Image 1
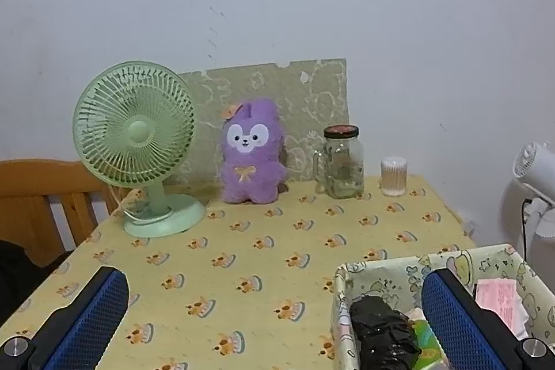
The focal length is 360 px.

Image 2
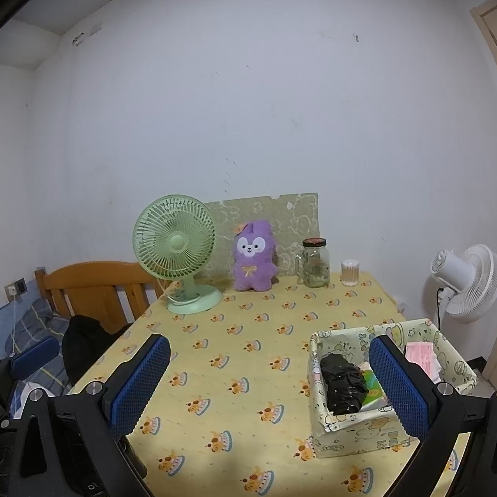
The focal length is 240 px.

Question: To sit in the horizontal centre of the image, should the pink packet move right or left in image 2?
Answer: Left

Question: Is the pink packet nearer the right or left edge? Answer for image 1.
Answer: Right

